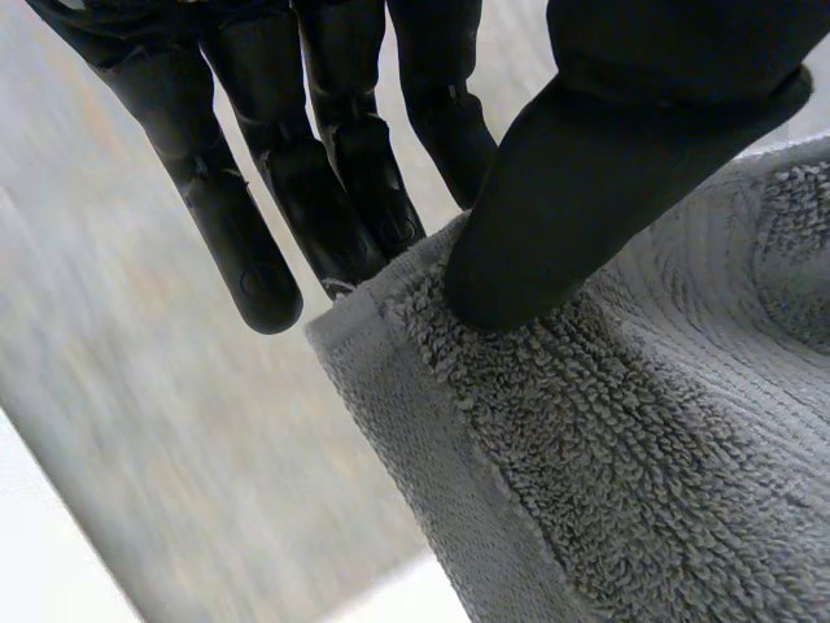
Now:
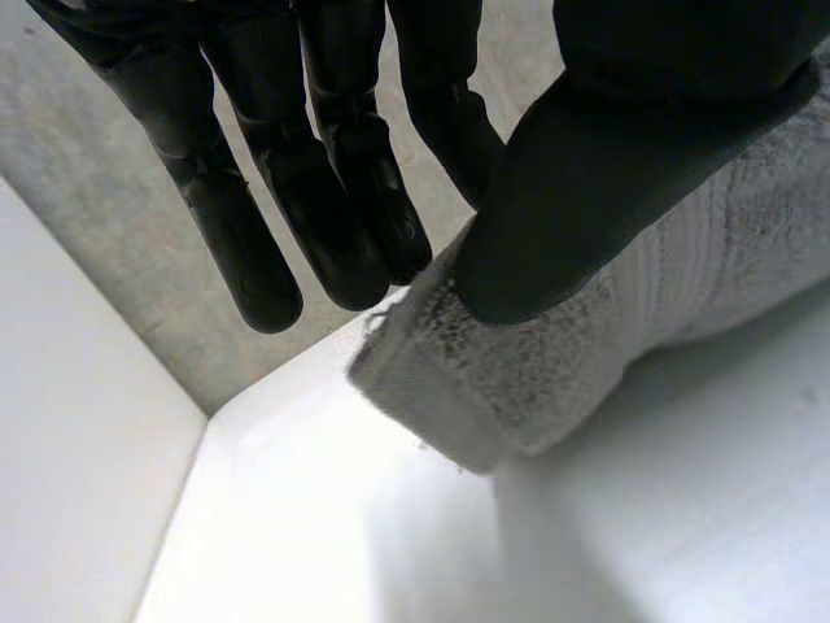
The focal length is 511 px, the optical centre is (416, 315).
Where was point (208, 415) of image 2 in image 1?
out of view
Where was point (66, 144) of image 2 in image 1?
[89, 379]
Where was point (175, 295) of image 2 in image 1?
[188, 550]
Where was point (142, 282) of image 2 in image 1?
[150, 534]
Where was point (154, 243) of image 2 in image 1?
[171, 488]
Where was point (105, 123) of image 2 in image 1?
[134, 356]
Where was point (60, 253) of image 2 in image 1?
[58, 506]
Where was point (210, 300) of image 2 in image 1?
[229, 556]
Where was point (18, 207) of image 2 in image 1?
[21, 453]
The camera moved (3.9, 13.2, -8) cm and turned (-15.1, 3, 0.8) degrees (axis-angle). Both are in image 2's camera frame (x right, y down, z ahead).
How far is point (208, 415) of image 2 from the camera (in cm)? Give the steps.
In image 1: out of view, so can't triangulate
Depth ≈ 69.8 cm
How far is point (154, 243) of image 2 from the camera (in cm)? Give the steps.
In image 1: (171, 488)
Lens distortion: small
Corrected for the turn = (171, 488) rotated by (15.1, -3, -0.8) degrees = (153, 353)
Disparity in y = 353 - 243 = 110 px
Pixels from centre = 353 - 315 = 38 px
Depth = (focal length × move down - pixels from centre × move ahead) / disparity = (511 × 13.2 - 38 × (-8)) / 110 = (6745.2 - (-304)) / 110 = 7049.2 / 110 = 64.1 cm
